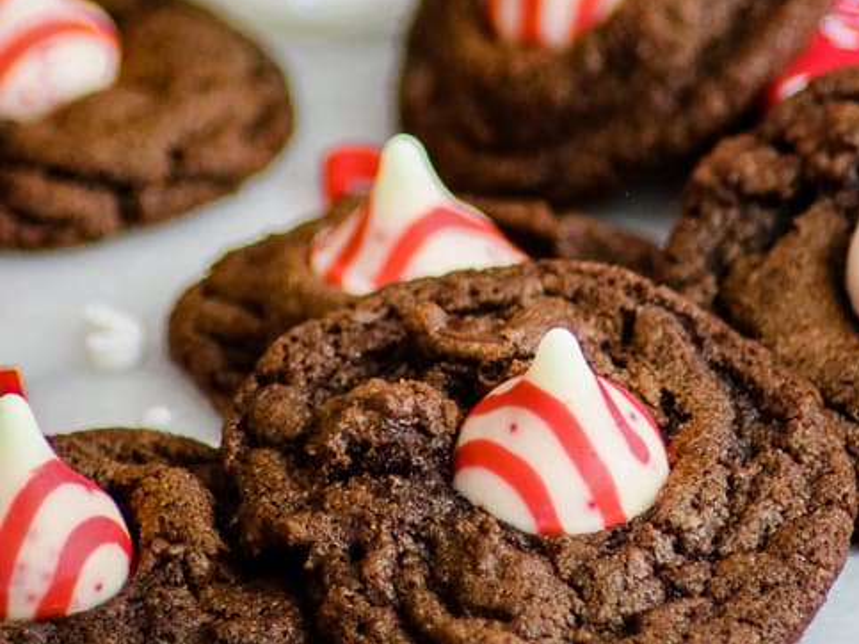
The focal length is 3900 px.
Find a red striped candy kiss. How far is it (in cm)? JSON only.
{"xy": [561, 447], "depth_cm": 39.4}
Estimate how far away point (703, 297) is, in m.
0.433
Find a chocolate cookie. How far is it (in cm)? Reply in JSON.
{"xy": [507, 582], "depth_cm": 39.1}
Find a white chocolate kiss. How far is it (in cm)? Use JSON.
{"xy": [408, 228], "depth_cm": 43.1}
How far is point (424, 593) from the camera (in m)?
0.392
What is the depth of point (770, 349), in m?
0.421
